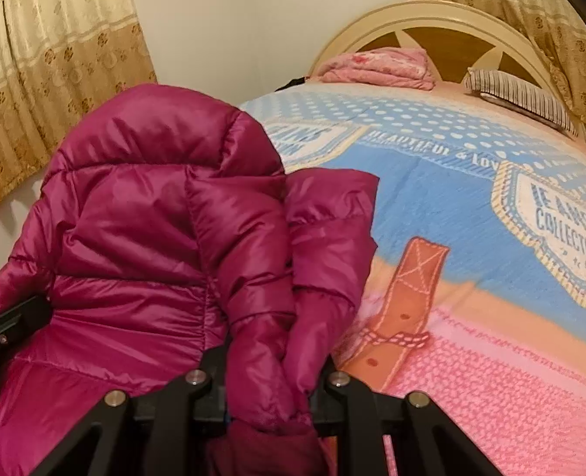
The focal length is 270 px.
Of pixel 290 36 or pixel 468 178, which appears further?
pixel 290 36

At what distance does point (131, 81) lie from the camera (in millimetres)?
1094

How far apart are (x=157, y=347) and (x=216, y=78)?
1939 millimetres

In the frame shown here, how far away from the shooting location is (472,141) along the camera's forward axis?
0.428m

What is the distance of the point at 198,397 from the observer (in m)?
0.064

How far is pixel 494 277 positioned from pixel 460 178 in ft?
0.574

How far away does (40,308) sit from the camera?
102 mm

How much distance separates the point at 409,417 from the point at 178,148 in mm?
152

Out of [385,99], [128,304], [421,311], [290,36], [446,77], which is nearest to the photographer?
[128,304]

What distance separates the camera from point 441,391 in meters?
0.130

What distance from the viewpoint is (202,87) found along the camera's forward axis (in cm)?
153.1

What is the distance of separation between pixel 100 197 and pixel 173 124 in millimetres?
54

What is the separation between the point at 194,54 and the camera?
1.384 m

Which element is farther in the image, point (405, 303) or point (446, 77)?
point (446, 77)

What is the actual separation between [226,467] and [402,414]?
0.054 meters

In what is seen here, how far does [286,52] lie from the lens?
1.637 metres

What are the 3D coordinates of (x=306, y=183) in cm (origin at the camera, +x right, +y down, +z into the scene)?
(0.7, -2.9, 14.1)

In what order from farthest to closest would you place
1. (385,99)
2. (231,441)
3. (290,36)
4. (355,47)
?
(290,36) → (355,47) → (385,99) → (231,441)

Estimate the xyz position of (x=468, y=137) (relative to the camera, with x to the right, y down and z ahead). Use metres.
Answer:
(0.367, -0.216, 0.446)

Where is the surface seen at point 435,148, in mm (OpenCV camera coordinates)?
(245, -156, 396)

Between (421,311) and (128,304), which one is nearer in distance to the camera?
(128,304)

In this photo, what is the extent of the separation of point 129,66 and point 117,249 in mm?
1545

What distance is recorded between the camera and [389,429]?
2.41 inches
